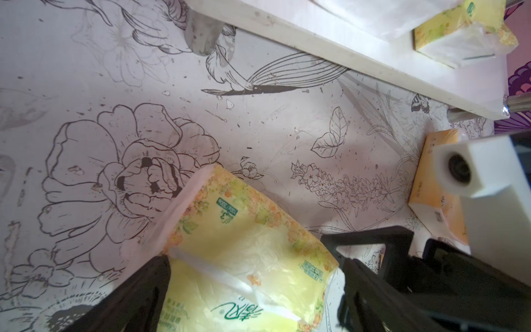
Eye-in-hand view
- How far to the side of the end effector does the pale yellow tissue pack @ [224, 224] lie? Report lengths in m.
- 0.019 metres to the left
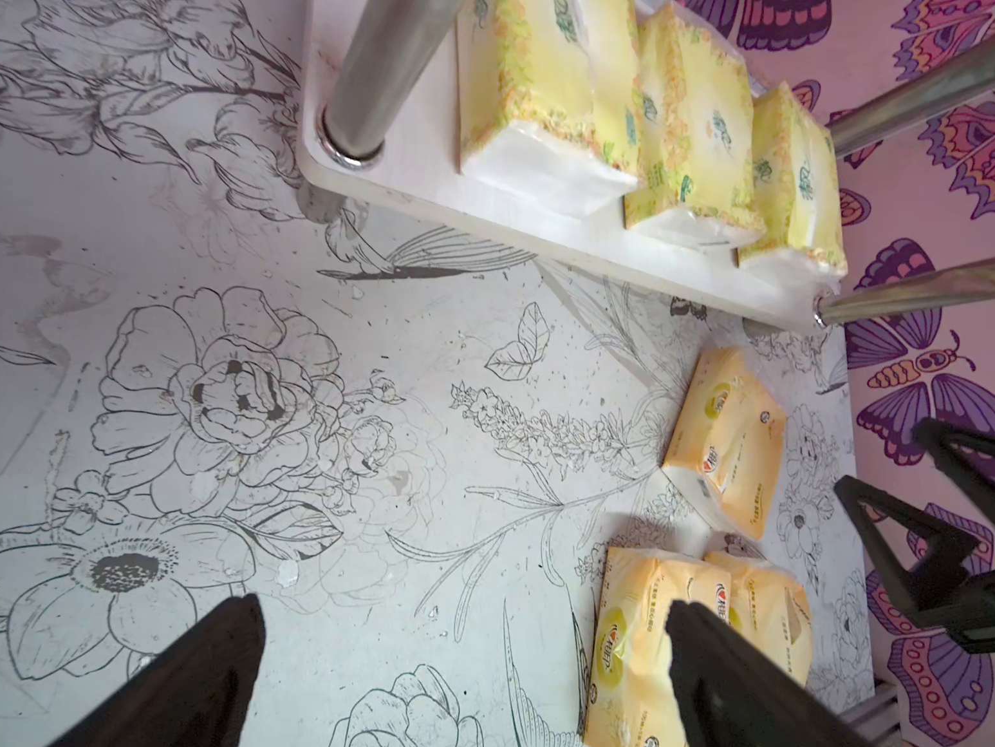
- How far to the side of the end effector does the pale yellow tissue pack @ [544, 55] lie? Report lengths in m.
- 0.034 metres to the right
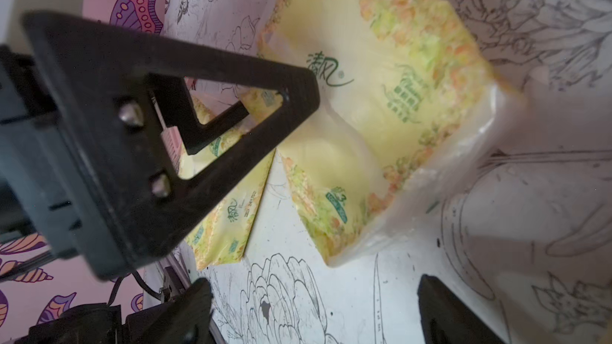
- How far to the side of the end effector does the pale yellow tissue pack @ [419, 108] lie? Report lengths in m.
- 0.037 metres to the right
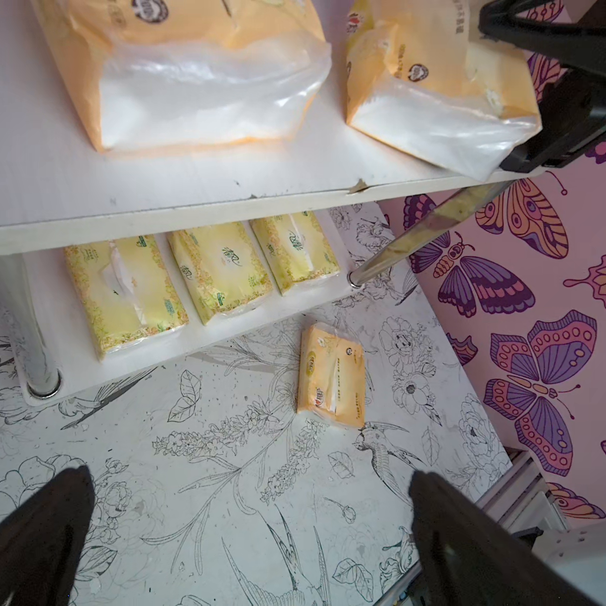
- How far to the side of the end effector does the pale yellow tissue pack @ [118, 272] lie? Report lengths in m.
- 0.140 metres to the left
